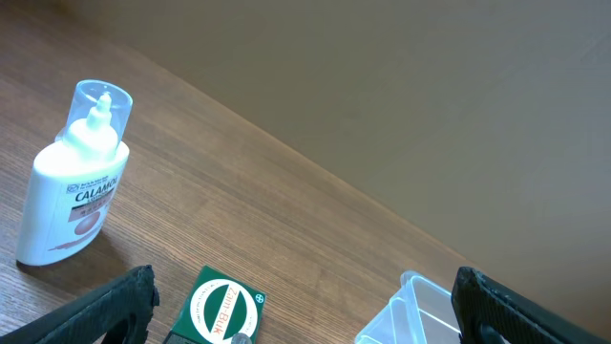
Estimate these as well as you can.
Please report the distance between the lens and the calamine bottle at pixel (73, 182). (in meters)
0.186m
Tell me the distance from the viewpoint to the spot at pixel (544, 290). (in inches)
27.2in
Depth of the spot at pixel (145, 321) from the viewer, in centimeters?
9.1cm
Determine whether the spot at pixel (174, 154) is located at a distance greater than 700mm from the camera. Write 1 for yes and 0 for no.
0
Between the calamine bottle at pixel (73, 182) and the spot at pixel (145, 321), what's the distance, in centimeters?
13.9cm
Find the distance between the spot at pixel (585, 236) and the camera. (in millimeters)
622mm
